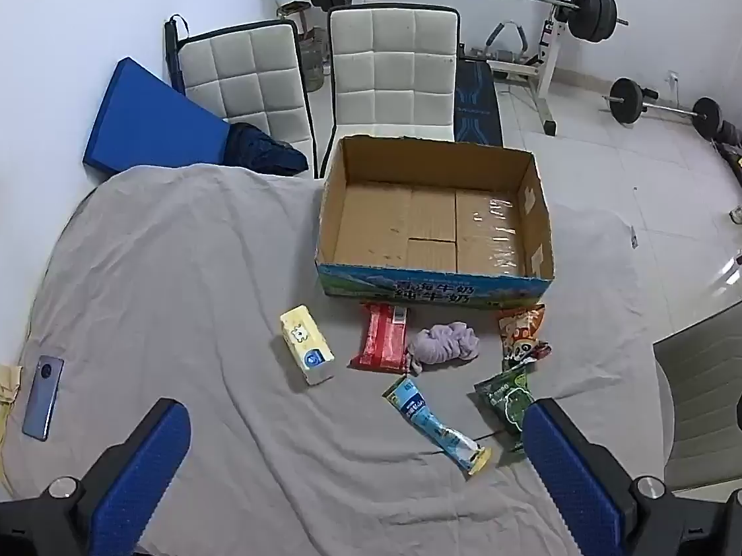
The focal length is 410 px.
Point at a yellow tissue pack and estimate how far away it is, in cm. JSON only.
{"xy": [308, 343], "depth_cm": 50.0}
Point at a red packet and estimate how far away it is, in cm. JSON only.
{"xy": [381, 338], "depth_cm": 54.1}
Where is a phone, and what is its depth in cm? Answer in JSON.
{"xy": [44, 396], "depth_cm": 49.2}
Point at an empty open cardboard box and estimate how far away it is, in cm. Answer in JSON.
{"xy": [438, 223], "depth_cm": 66.3}
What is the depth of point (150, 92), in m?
0.830
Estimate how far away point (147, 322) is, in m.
0.577
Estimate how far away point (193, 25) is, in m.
1.033
